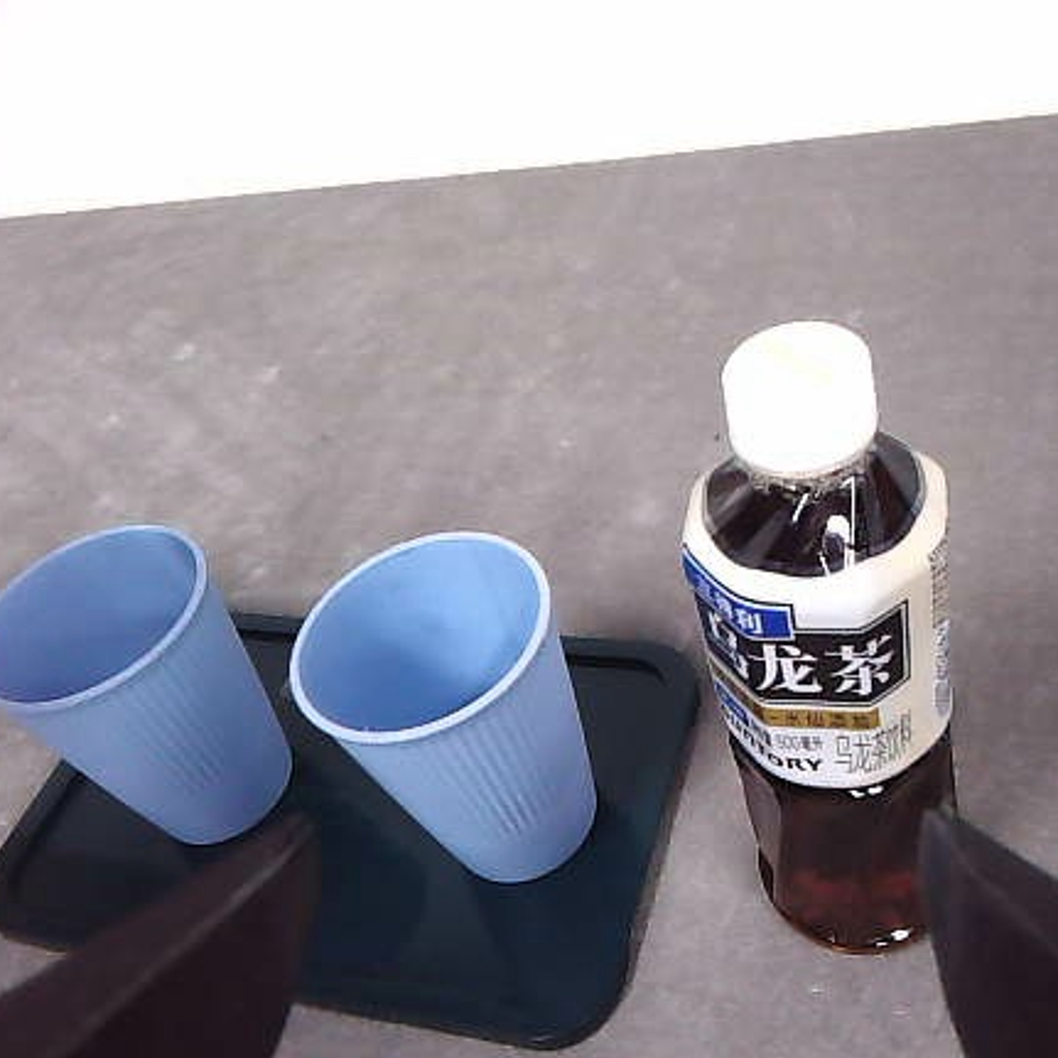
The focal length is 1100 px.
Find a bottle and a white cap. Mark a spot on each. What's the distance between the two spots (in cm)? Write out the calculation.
Bottle: at (818, 529), depth ≈ 23.1 cm
White cap: at (801, 379), depth ≈ 22.1 cm
Offset in the image plane ≈ 3.0 cm
Depth offset = 23.1 − 22.1 = 1.0 cm
Straight-line distance = √(offset in the image plane² + depth offset²) = √(3.0² + 1.0²) = 3.2 cm
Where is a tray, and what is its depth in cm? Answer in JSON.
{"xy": [418, 943], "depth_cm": 38.0}
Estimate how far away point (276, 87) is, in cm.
74.9
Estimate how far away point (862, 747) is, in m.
0.267
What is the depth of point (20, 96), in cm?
79.5
